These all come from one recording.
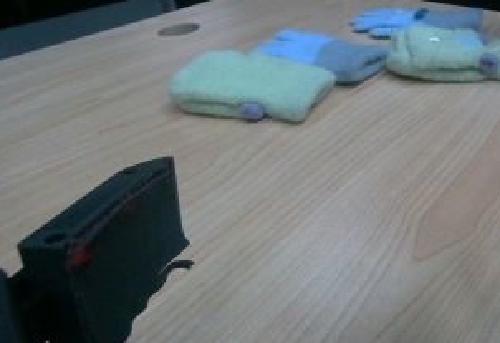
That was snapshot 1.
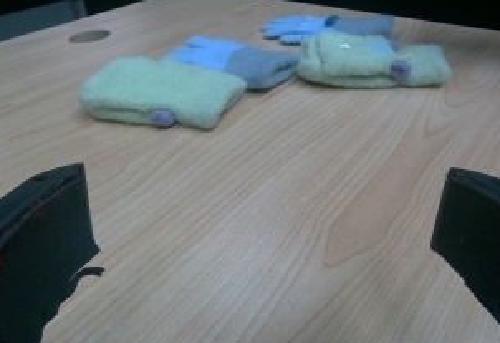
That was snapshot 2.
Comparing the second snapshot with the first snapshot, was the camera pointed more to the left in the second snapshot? No.
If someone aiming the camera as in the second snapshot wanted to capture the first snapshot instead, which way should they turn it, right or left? Left.
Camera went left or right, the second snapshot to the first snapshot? Left.
